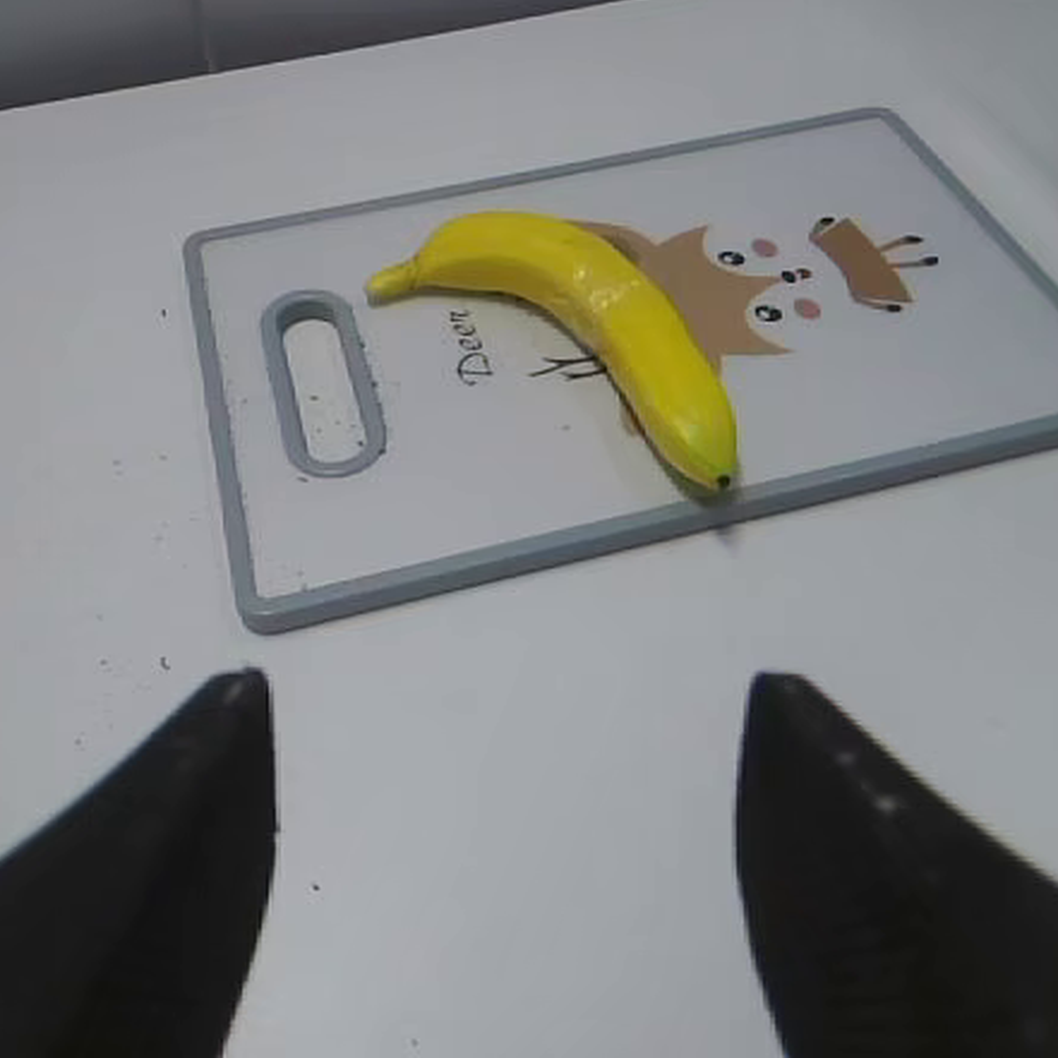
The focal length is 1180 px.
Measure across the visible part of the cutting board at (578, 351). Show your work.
Physical size ≈ 35.8 cm
Edges: (213, 438), (1018, 247)
Size in the image = √((1018 - 213)² + (438 - 247)²) = 827 px
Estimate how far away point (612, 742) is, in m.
0.376
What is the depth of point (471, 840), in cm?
35.5
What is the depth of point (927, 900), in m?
0.078
